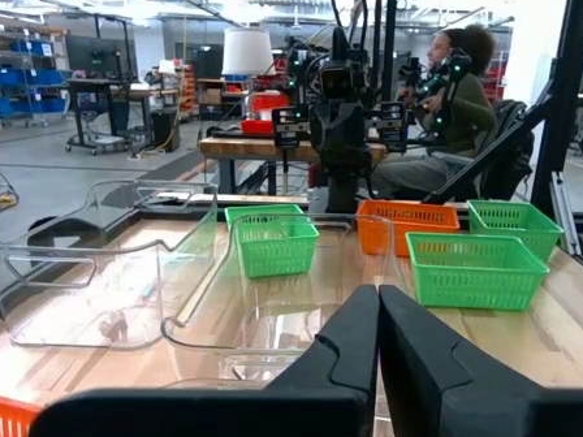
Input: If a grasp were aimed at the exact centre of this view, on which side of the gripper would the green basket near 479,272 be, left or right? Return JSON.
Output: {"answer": "right"}
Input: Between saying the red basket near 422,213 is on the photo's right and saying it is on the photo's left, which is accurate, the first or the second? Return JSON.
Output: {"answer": "the first"}
